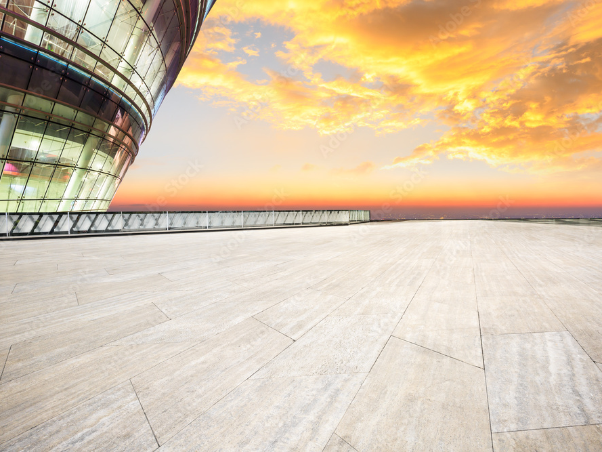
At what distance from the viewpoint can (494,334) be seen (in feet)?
7.13

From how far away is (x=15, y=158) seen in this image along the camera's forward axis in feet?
62.7

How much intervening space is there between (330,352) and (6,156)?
1022 inches

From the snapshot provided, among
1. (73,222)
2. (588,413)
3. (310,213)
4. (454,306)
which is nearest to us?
(588,413)

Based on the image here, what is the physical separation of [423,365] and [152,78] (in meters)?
28.0

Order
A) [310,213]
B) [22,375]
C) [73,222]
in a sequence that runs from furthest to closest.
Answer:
[310,213], [73,222], [22,375]

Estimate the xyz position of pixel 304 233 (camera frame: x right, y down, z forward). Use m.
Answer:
(0.24, 0.43, 15.27)

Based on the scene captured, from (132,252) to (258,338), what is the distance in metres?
7.17

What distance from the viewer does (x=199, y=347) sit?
2.13m

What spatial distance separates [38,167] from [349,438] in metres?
27.0

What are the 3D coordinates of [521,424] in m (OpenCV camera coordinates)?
(1.02, 0.92, 1.24)

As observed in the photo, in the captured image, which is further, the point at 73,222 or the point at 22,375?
the point at 73,222

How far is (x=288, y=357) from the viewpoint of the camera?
193 cm

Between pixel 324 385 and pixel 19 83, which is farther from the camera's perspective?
pixel 19 83

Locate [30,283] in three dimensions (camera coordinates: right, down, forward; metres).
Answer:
(-3.98, 0.86, 4.30)

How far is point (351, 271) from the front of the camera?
4.73 meters

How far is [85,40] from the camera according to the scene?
17970mm

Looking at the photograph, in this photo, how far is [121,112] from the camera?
22596 millimetres

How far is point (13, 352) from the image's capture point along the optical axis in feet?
6.99

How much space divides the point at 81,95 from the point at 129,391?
24513 millimetres

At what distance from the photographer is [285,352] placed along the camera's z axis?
201 cm

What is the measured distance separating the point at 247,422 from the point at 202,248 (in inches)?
311

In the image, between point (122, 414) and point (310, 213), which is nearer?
point (122, 414)
